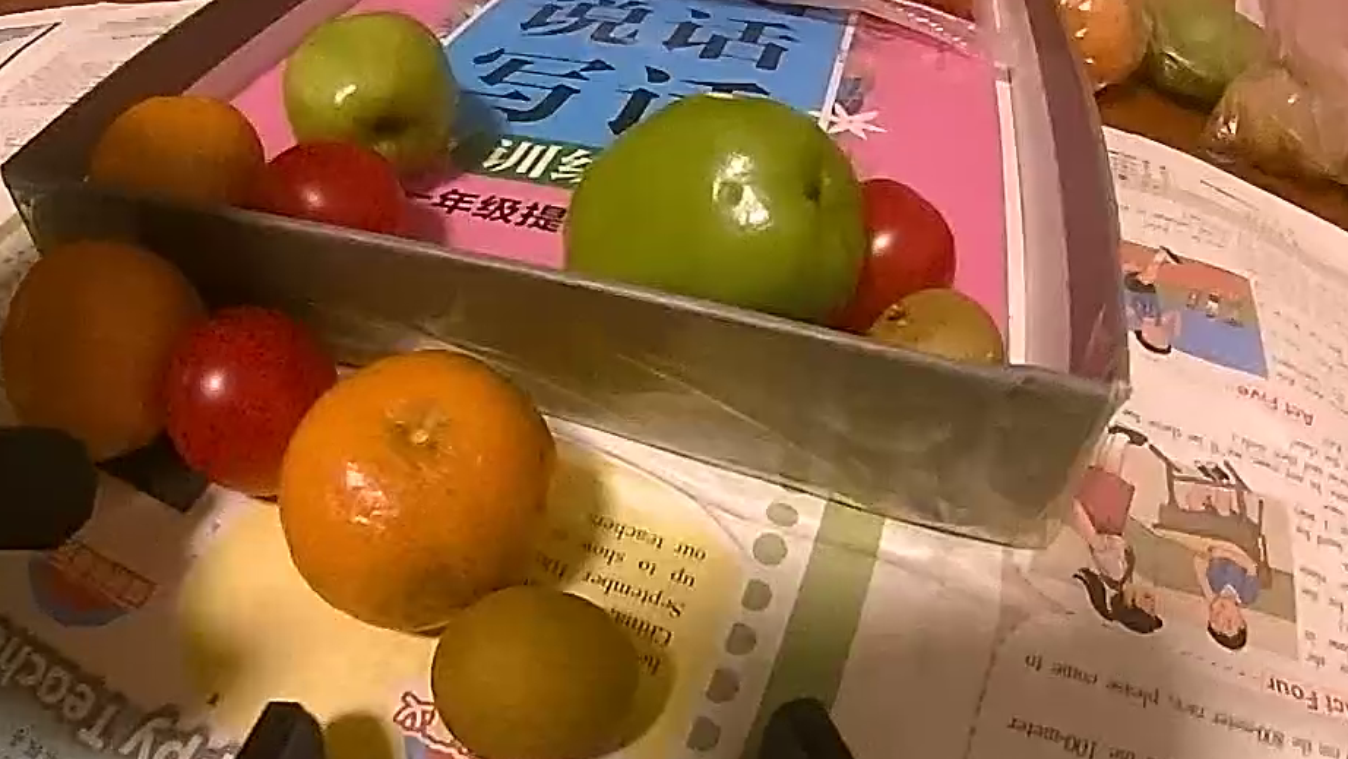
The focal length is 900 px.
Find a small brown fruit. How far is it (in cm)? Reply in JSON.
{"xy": [535, 671], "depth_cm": 11.1}
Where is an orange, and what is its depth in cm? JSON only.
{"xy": [414, 486], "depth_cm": 11.7}
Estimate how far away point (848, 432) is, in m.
0.132
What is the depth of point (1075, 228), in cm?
15.3
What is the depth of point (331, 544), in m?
0.120
